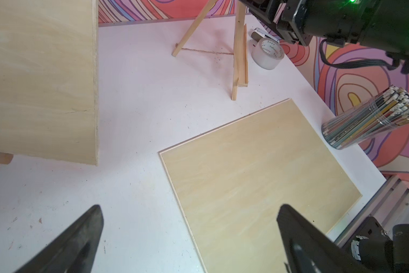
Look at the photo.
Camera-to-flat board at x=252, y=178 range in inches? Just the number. 16.2
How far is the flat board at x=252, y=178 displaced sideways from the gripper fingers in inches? right: 5.5
